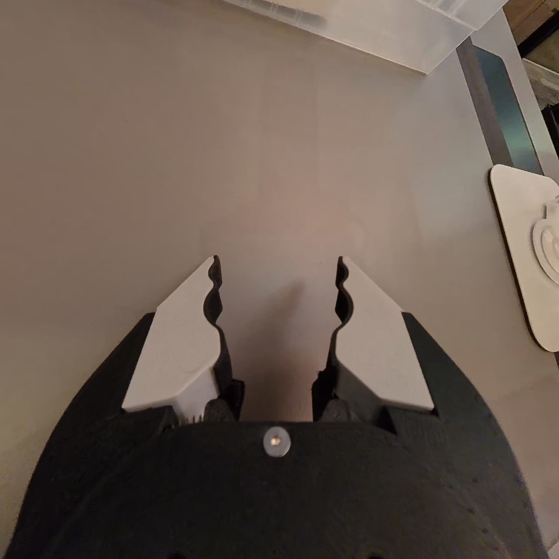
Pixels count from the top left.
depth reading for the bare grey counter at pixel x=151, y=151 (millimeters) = 154
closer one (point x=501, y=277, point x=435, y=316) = point x=435, y=316
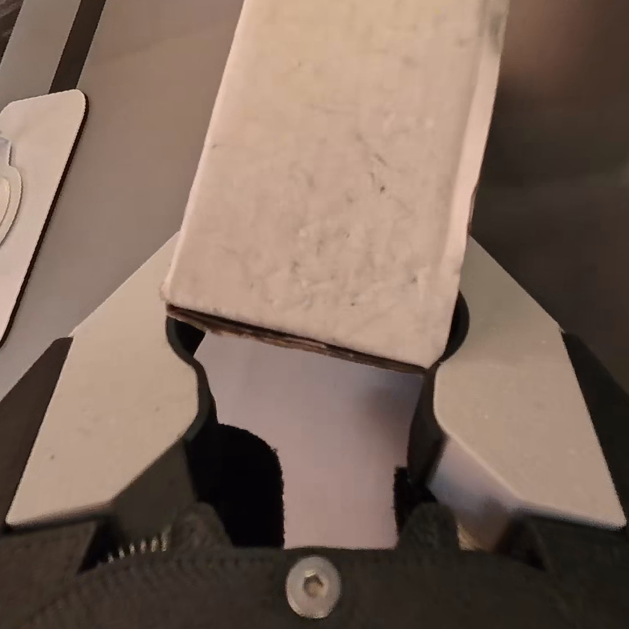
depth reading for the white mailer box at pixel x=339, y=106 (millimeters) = 81
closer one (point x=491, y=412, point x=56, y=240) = point x=491, y=412
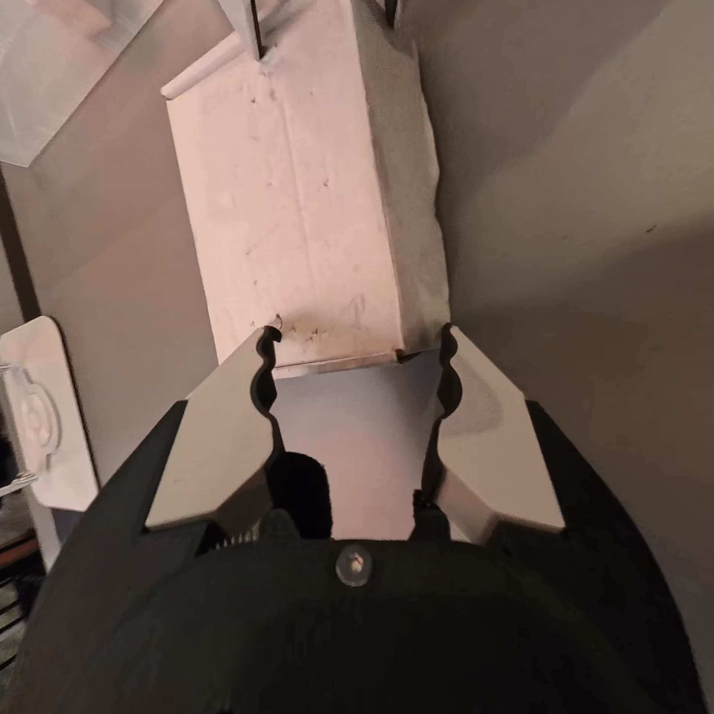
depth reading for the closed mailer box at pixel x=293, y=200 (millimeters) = 134
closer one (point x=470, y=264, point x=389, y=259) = point x=389, y=259
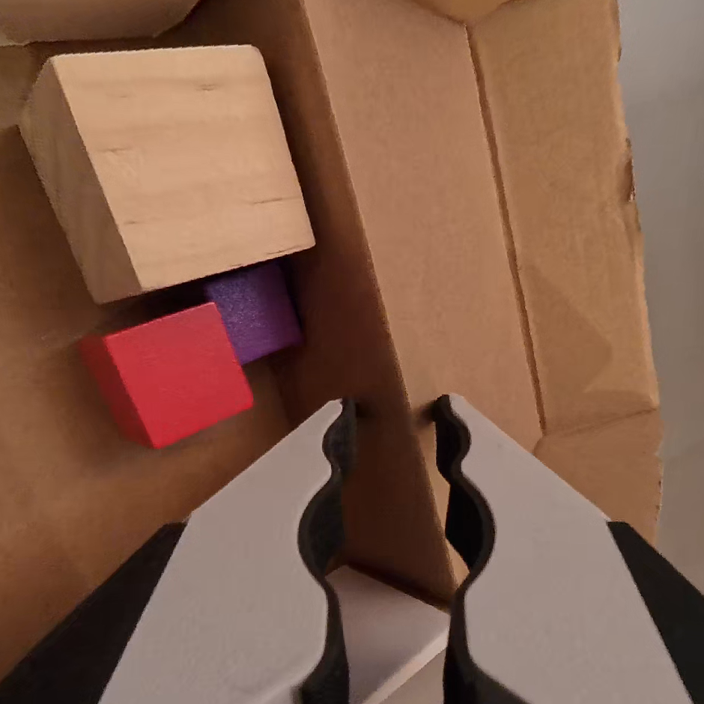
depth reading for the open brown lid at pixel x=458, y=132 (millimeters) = 183
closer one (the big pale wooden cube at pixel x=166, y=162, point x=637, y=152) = big pale wooden cube at pixel x=166, y=162
